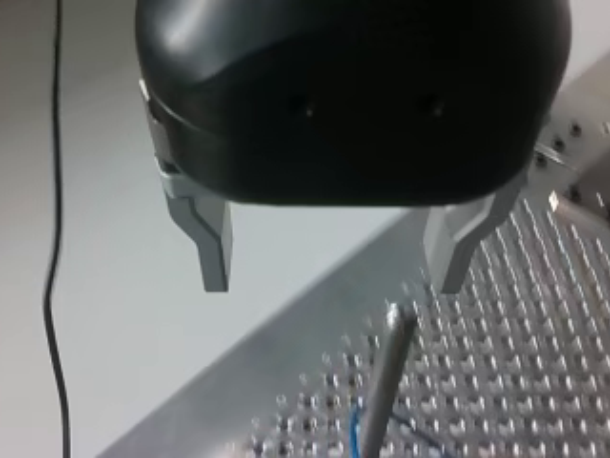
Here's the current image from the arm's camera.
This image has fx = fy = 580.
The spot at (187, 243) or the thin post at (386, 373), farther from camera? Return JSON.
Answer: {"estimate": "spot at (187, 243)"}
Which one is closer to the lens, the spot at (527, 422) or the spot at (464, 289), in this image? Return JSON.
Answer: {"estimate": "spot at (527, 422)"}
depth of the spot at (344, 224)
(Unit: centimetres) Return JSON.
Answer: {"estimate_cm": 45.0}
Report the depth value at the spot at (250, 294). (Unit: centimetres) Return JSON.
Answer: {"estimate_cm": 40.0}
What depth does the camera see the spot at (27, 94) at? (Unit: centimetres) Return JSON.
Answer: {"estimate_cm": 55.6}
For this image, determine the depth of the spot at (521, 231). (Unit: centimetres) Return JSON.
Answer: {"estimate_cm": 43.8}
